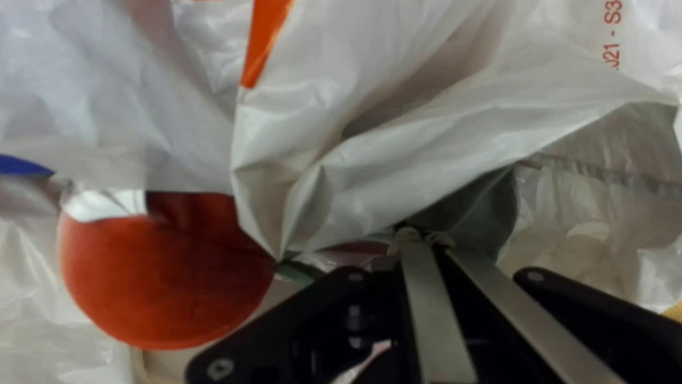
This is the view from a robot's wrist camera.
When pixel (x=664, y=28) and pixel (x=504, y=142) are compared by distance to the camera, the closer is pixel (x=504, y=142).
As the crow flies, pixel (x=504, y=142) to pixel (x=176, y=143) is 10 centimetres.
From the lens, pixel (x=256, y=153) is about 13 centimetres away.
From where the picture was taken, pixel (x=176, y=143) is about 14 centimetres away.
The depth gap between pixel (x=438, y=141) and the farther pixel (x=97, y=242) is 4 centimetres.
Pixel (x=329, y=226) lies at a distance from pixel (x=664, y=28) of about 17 centimetres.
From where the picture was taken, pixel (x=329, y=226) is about 13 centimetres away.
